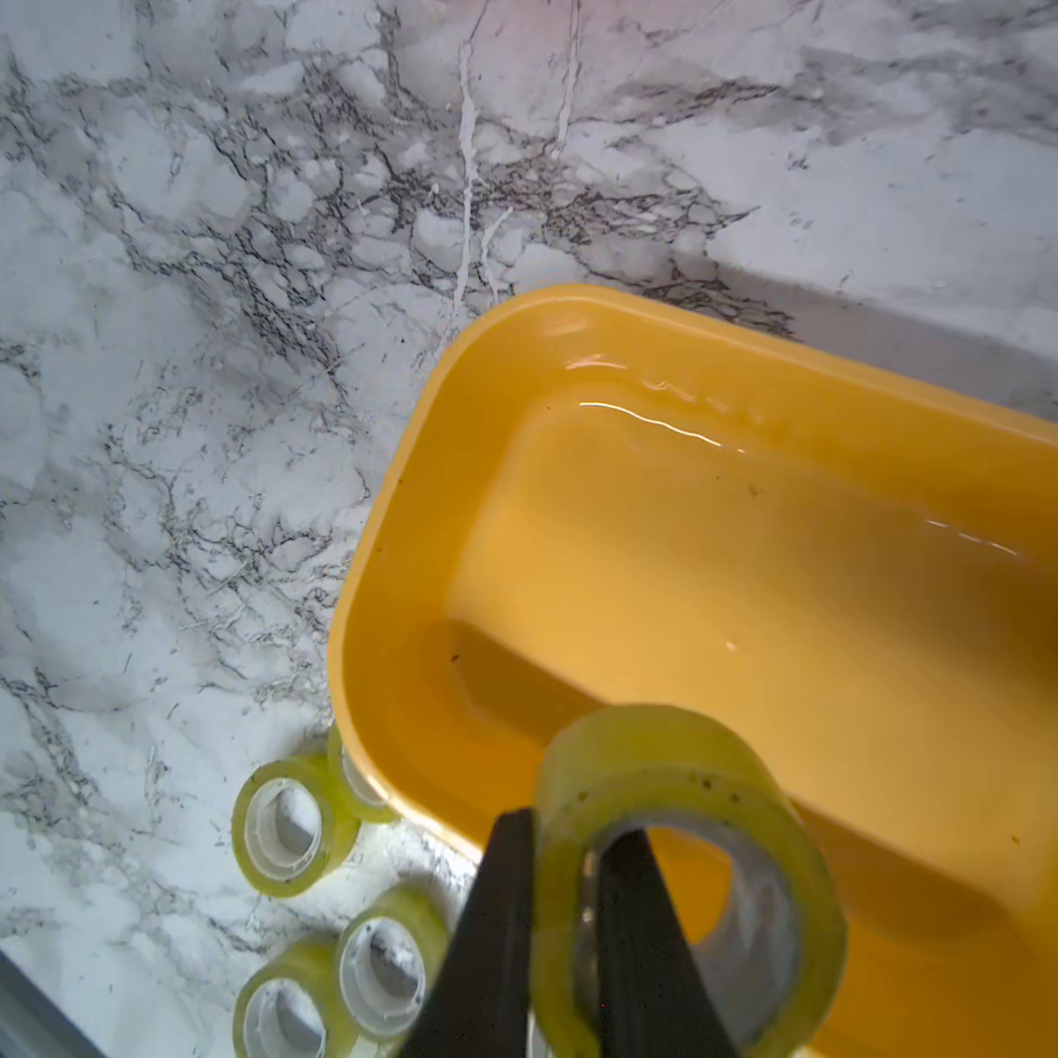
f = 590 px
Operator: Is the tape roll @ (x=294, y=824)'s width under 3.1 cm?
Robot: Nope.
